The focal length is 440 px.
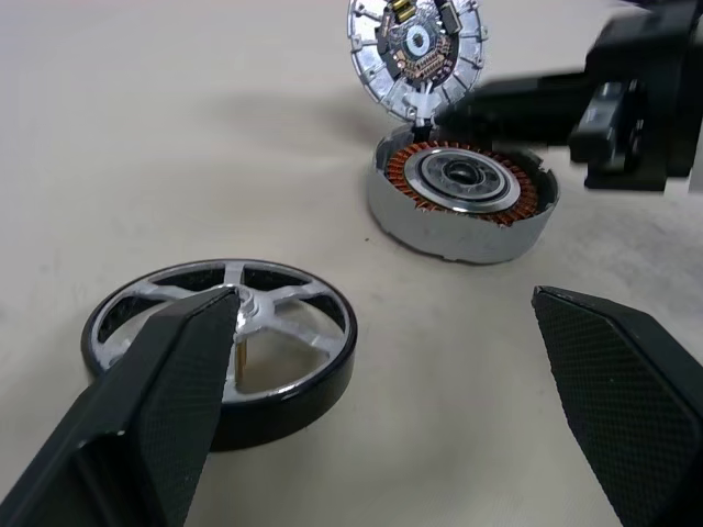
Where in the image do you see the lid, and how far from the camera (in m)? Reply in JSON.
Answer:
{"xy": [417, 49], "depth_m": 0.238}

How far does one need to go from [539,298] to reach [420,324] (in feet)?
0.254

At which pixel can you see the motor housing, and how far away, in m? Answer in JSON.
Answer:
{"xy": [462, 193], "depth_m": 0.202}

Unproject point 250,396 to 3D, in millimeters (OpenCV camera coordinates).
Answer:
(-26, 34, 114)

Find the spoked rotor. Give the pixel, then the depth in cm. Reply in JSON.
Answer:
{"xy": [249, 310], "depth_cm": 14.3}

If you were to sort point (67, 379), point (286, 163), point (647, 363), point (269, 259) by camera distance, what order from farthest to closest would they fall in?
point (286, 163), point (269, 259), point (67, 379), point (647, 363)

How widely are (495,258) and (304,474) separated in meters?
0.128

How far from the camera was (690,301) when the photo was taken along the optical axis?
0.207m

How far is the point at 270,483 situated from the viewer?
0.123 metres

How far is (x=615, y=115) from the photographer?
138 mm

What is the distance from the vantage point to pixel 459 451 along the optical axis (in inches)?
5.40

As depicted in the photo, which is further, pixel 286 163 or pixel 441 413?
pixel 286 163

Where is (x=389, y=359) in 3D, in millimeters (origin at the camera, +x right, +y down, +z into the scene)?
(14, 35, 161)

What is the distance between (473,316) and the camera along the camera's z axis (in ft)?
0.596

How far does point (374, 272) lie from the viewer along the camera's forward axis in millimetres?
194

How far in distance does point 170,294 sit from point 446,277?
0.382 feet

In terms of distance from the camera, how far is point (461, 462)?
134 millimetres

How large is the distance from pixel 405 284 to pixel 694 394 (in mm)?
133

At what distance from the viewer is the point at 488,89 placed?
0.656 ft

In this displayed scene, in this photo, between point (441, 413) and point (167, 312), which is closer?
point (167, 312)
